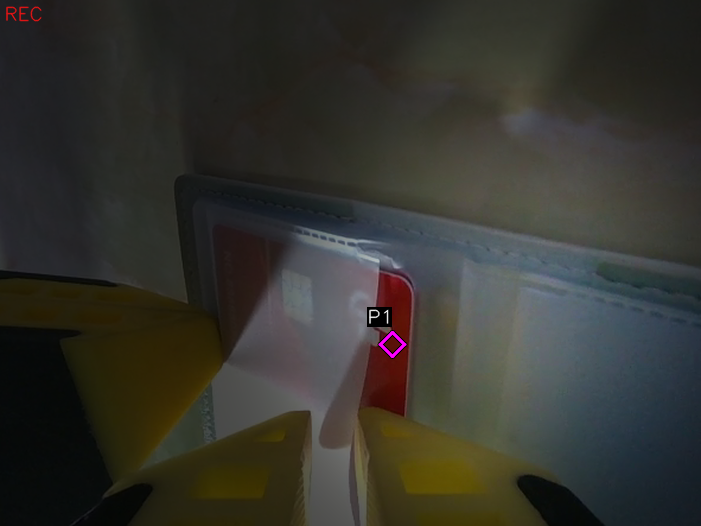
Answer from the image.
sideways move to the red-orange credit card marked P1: 1.0cm to the right
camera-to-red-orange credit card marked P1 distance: 8.4cm
